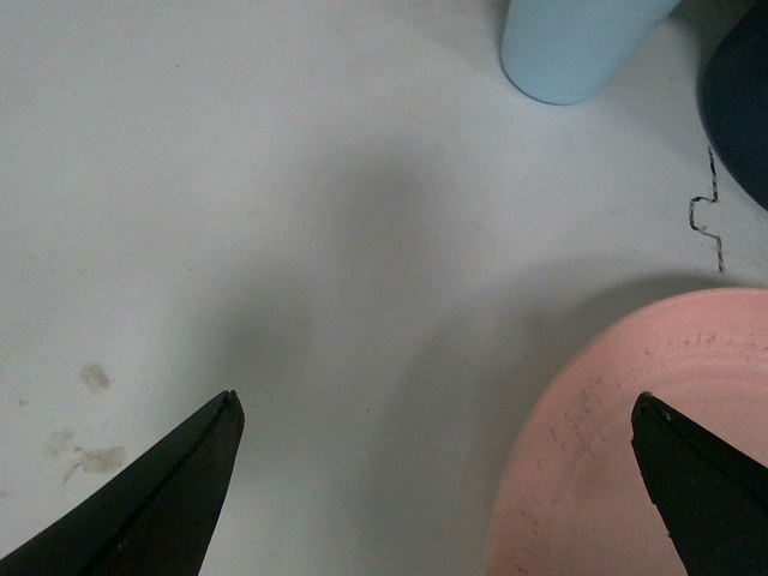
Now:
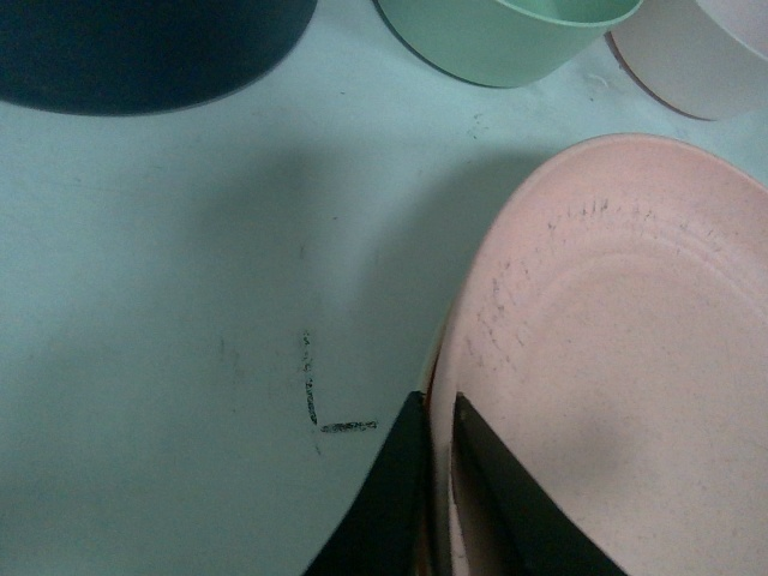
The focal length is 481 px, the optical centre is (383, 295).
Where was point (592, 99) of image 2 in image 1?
out of view
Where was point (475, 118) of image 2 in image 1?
out of view
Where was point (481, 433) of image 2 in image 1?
on the gripper
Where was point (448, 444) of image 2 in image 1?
on the gripper
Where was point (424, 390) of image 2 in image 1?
on the gripper
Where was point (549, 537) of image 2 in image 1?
on the gripper
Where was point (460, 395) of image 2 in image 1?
on the gripper
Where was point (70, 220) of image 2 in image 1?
out of view
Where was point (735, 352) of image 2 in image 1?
out of view
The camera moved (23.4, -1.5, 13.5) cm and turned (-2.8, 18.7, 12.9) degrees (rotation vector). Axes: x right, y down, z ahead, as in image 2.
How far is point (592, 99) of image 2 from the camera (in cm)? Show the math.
Same point in image 1: out of view, so can't triangulate
Depth ~ 23.2 cm
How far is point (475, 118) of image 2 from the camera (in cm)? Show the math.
Same point in image 1: out of view, so can't triangulate
Depth ~ 20.3 cm
